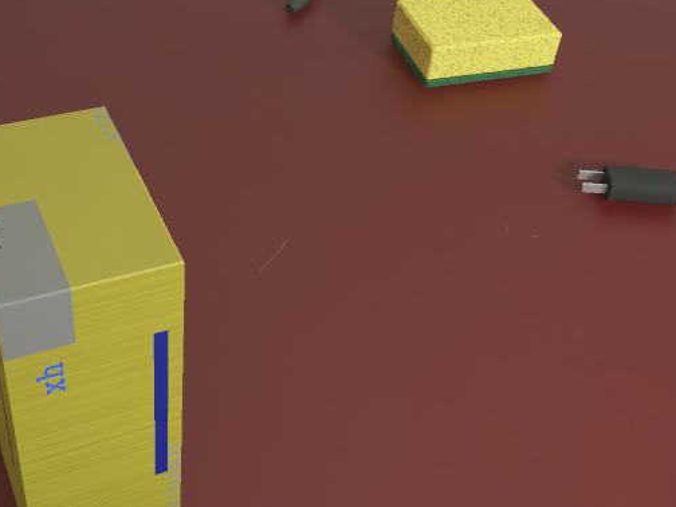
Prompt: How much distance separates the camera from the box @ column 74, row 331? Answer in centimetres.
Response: Approximately 34.0 centimetres.

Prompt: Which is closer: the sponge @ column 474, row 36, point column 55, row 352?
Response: Point column 55, row 352.

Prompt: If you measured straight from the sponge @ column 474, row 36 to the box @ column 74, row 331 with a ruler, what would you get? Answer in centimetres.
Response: Approximately 46.3 centimetres.

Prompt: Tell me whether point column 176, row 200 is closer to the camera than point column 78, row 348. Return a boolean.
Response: False

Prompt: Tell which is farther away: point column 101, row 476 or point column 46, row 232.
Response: Point column 101, row 476.

